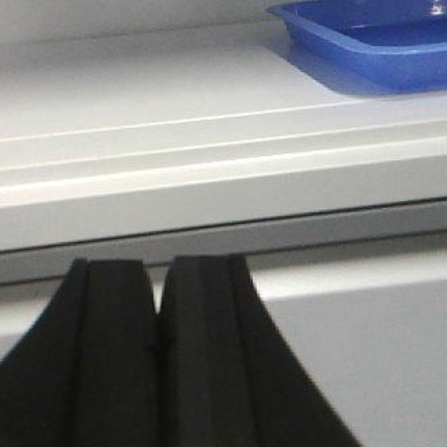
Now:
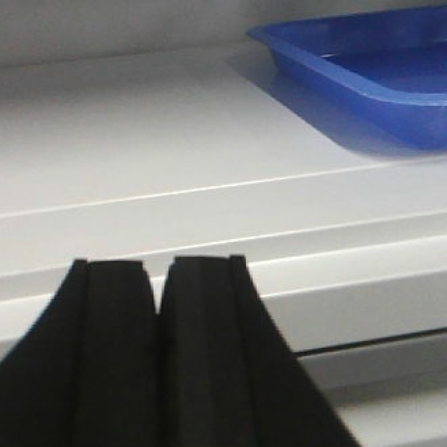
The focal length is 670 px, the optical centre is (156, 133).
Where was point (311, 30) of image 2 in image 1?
[322, 8]
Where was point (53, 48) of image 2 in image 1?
[103, 25]
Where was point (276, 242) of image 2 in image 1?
[272, 144]
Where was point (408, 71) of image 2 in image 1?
[400, 41]
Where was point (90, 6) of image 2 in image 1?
out of view
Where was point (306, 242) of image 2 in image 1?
[293, 145]
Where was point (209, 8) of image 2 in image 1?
out of view
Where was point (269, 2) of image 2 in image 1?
out of view
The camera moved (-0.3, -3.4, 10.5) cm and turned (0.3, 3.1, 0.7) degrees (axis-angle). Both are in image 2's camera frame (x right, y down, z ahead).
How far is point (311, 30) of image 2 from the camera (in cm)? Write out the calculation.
Match in image 1: (322, 8)
Lens distortion: small
Corrected for the turn = (322, 8) rotated by (-0.3, -3.1, -0.7) degrees = (282, 11)
Parallax in x = 282 - 311 = -29 px
Pixels from centre = 282 - 156 = 126 px
Depth = (focal length * move right - pixels from centre * move ahead) / parallax = (670 * (-0.3) - 126 * 10.5) / (-29) = (-201 - 1323) / (-29) = -1524 / (-29) = 52.6 cm
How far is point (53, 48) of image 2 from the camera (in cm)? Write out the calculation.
Match in image 1: (103, 25)
Lens distortion: small
Corrected for the turn = (103, 25) rotated by (-0.3, -3.1, -0.7) degrees = (65, 29)
Parallax in y = 29 - 48 = -19 px
Pixels from centre = 29 - 133 = -104 px
Depth = (focal length * move down - pixels from centre * move ahead) / parallax = (670 * (-3.4) - (-104) * 10.5) / (-19) = (-2278 - (-1092)) / (-19) = -1186 / (-19) = 62.4 cm
